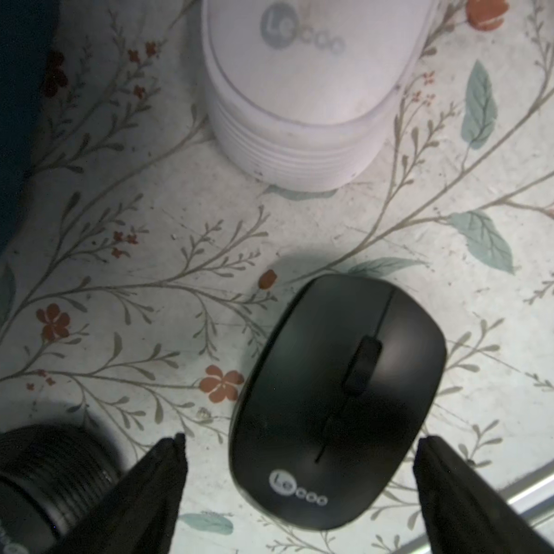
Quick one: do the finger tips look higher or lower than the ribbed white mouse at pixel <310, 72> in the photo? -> Lower
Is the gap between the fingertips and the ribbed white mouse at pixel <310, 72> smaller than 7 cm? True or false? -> False
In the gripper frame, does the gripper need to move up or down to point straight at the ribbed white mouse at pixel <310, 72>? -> up
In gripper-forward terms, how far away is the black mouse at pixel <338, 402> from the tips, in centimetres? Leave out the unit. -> 0.6
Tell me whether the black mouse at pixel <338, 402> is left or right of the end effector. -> right
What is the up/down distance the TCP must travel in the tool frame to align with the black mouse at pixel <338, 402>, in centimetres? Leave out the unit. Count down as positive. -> -1.4
